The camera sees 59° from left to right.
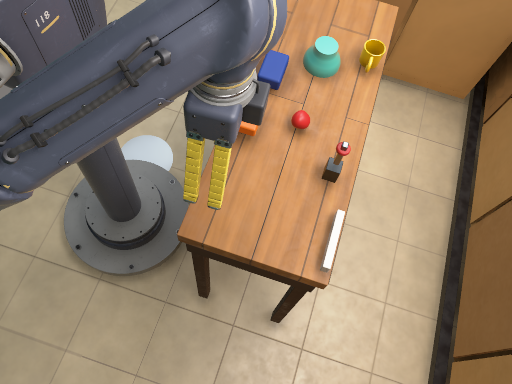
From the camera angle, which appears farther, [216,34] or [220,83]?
[220,83]

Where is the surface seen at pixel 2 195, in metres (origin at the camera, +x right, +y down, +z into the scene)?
(-0.212, 0.003, 0.381)

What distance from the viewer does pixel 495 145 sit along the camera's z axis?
2063 millimetres

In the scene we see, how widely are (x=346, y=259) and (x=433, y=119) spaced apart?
36.94 inches

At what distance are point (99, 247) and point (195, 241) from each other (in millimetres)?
944

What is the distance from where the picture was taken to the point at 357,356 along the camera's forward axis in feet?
6.181

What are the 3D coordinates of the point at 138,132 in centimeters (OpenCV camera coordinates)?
(-57.6, -29.2, 222.9)

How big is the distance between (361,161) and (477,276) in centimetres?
75.2

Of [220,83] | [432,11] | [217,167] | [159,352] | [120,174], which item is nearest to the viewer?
[220,83]

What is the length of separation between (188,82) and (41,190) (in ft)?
6.352

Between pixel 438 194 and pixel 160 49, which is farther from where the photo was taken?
pixel 438 194

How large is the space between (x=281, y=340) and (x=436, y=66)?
151.9cm

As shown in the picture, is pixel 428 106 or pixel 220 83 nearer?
pixel 220 83

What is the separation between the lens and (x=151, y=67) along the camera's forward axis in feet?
1.117

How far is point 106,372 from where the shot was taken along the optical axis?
5.850ft

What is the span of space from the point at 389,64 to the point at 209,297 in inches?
58.15

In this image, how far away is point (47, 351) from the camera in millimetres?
1797

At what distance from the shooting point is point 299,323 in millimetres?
1919

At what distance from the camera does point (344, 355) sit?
1.881m

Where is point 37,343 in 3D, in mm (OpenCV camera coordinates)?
(-868, 602, 1805)

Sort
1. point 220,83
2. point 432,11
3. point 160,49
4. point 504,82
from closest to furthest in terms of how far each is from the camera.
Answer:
point 160,49 → point 220,83 → point 432,11 → point 504,82

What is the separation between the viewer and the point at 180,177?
7.051 feet

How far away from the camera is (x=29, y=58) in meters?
0.873
